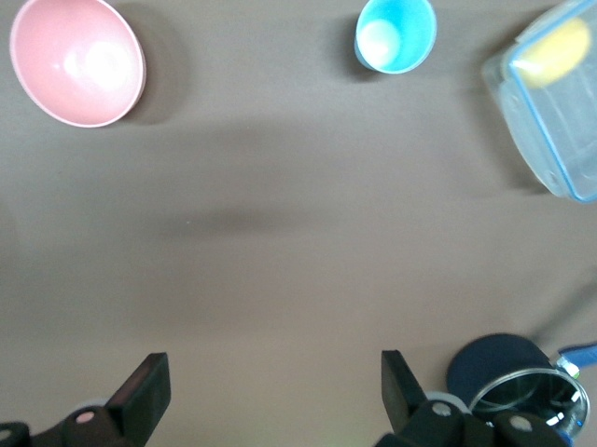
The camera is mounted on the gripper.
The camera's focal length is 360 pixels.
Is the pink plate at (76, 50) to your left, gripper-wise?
Yep
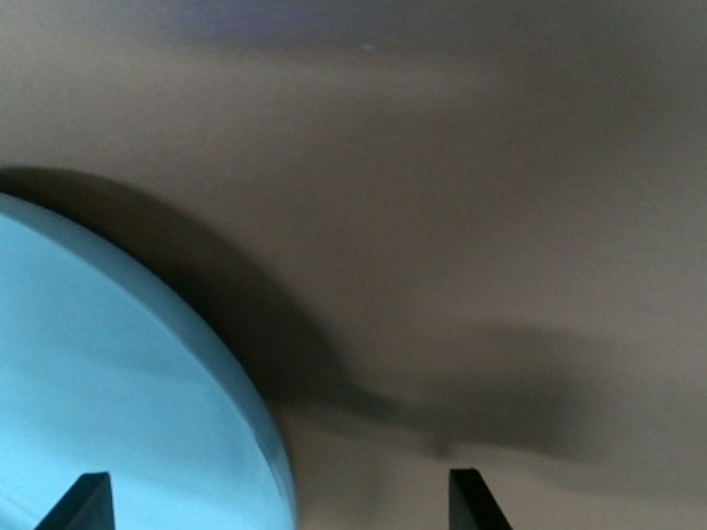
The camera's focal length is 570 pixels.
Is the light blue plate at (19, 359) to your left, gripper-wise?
Yep
